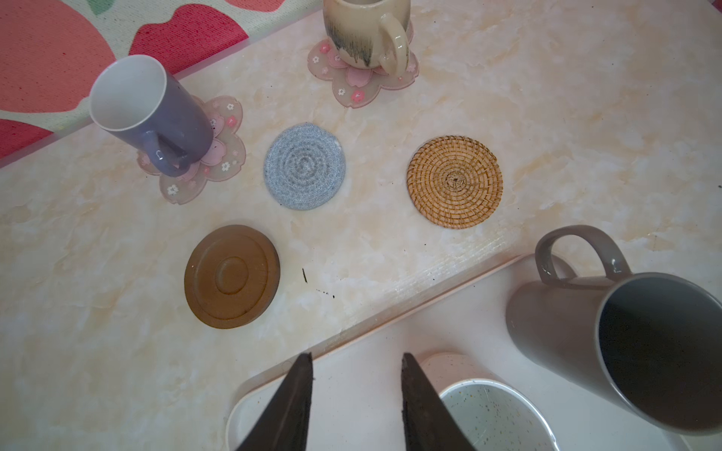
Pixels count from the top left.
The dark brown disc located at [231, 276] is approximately 11.2 centimeters in width.
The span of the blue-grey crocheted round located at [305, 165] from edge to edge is 10.6 centimeters.
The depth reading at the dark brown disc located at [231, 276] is 29.1 centimeters.
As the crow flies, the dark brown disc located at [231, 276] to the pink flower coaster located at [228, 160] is 14.4 centimeters.
